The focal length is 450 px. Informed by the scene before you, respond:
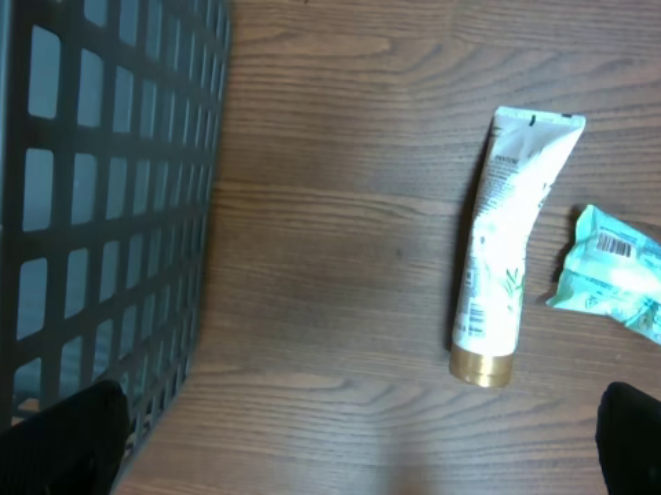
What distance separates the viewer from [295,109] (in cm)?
36.3

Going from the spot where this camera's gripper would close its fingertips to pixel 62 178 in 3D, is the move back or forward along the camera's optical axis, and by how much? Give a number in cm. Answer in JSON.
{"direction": "forward", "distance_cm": 6.3}

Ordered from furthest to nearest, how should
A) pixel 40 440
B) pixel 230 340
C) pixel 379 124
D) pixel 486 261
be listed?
1. pixel 230 340
2. pixel 379 124
3. pixel 486 261
4. pixel 40 440

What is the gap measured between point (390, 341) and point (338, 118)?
191mm

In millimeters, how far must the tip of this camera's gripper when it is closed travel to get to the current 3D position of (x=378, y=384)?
308

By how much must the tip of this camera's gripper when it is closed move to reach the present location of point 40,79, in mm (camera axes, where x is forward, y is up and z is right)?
(45, 85, -92)

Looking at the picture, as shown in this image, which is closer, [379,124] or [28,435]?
[28,435]

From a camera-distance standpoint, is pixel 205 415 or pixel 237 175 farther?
pixel 205 415

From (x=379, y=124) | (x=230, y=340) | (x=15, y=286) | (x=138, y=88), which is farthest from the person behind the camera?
(x=230, y=340)

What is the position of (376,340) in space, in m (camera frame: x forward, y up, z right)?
(0.383, -0.080, 0.040)

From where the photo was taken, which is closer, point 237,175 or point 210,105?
point 210,105

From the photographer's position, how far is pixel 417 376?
383 millimetres

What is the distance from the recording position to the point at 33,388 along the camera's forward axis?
0.158 metres

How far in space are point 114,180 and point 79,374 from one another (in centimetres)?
8.2

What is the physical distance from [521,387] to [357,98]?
27.9cm

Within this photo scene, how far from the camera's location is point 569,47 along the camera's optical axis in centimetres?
33.3

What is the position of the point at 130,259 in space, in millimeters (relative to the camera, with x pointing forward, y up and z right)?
(226, -6, -99)

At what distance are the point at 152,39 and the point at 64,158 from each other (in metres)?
0.084

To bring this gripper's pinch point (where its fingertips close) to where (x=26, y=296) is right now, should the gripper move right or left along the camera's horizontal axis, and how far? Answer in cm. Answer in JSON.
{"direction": "left", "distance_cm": 10.2}

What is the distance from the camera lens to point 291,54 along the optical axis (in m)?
0.358

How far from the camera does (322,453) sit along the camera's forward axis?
403 mm

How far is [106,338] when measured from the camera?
0.701 ft

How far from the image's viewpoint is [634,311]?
31.7 centimetres

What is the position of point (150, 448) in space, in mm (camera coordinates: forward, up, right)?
(422, -188, -166)

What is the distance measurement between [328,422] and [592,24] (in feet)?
1.283

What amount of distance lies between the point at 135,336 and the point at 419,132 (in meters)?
0.249

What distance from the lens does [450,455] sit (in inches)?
15.34
